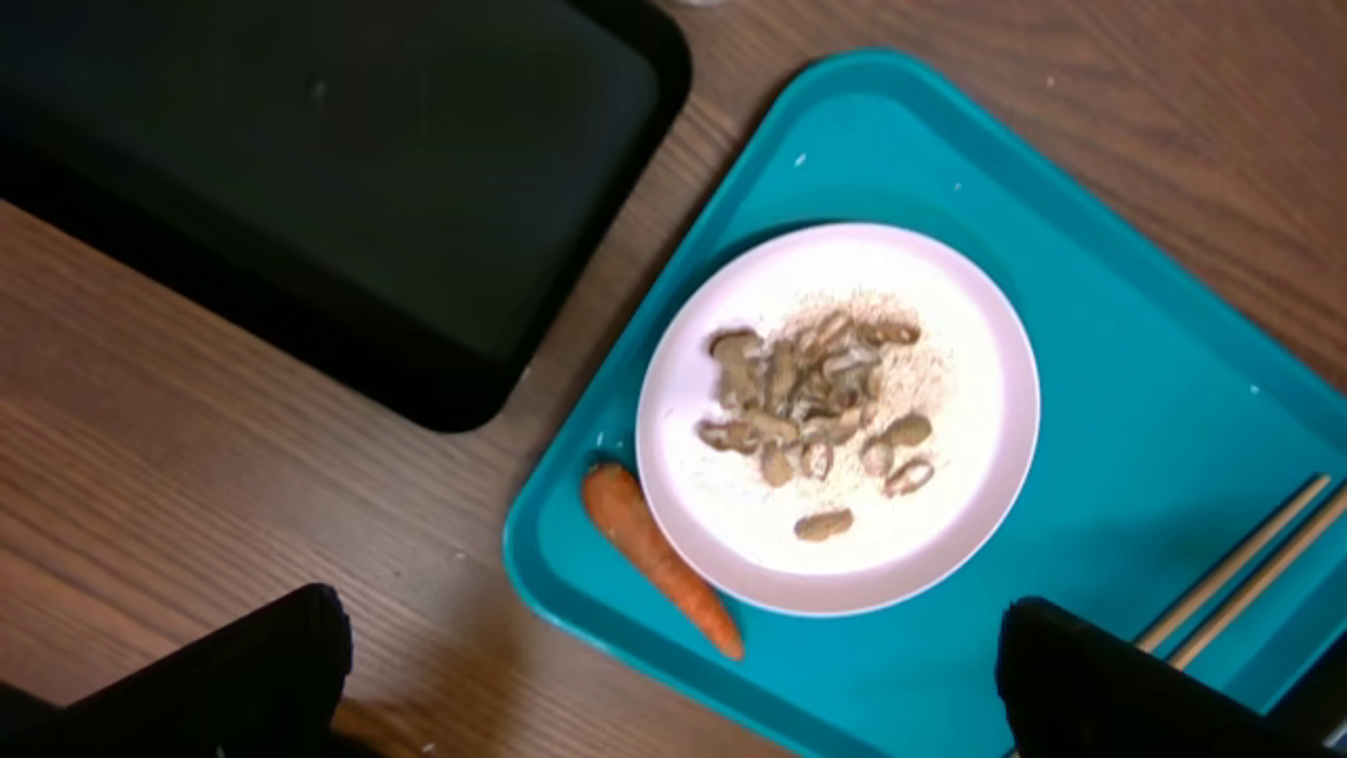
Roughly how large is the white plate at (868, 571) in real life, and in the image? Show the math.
Physical size ~ 18.5 cm
Edges: (691, 565), (983, 274)
Size in pixels = sqrt((983 - 691)**2 + (565 - 274)**2) = 412 px
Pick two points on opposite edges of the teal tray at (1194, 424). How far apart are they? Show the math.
Physical size ~ 30.1 cm
Edges: (727, 712), (1115, 217)
Size in pixels = sqrt((1115 - 727)**2 + (712 - 217)**2) = 629 px
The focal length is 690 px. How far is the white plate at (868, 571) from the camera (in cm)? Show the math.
Depth = focal length * physical size / size in pixels = 690 * 18.5 / 412 = 31.0 cm
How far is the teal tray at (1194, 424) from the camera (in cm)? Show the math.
Depth = focal length * physical size / size in pixels = 690 * 30.1 / 629 = 33.0 cm
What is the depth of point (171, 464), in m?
0.315
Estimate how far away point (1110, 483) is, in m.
0.348
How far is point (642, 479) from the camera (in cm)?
30.5
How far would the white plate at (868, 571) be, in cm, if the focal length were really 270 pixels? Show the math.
Depth = focal length * physical size / size in pixels = 270 * 18.5 / 412 = 12.1 cm
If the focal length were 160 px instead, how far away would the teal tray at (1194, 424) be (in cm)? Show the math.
Depth = focal length * physical size / size in pixels = 160 * 30.1 / 629 = 7.7 cm
